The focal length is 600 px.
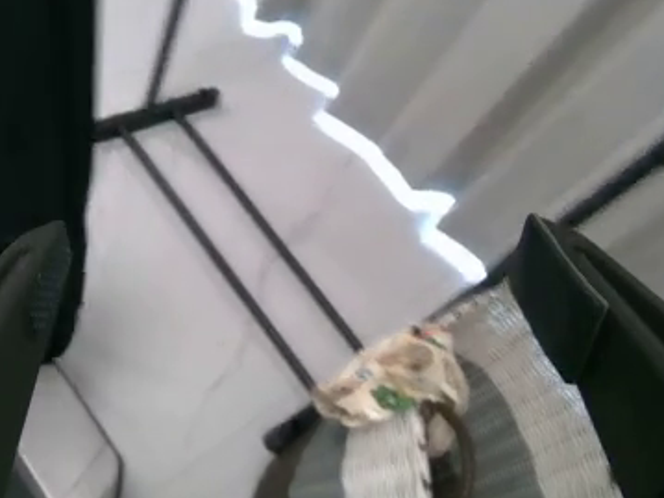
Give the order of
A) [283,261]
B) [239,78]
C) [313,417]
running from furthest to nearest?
1. [239,78]
2. [283,261]
3. [313,417]

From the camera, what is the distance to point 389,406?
0.639 metres

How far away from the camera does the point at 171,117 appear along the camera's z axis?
1.299m

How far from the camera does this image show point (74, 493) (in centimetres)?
62.8

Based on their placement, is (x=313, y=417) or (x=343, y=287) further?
(x=343, y=287)

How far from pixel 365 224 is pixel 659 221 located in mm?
563

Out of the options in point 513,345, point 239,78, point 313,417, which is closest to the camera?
point 513,345

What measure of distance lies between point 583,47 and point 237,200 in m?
0.710

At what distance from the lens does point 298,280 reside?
4.056 ft

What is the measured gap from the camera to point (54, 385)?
693mm

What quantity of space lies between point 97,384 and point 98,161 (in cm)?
46.5

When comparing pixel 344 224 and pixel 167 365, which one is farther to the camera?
pixel 344 224

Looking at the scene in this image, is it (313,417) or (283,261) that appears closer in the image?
(313,417)

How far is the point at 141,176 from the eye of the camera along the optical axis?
1192 mm

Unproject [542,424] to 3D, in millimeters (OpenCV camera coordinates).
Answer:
(284, 240, 863)

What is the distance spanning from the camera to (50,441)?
0.649 metres

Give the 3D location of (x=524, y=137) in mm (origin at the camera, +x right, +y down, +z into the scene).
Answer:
(382, -225, 1274)

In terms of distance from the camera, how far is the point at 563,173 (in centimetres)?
124.8

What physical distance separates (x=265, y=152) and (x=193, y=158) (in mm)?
178

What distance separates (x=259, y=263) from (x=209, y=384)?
28.2cm

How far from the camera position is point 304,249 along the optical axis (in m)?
1.290

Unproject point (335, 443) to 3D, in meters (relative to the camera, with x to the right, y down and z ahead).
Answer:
(0.002, 0.246, 0.767)

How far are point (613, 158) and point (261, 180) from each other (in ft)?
2.255
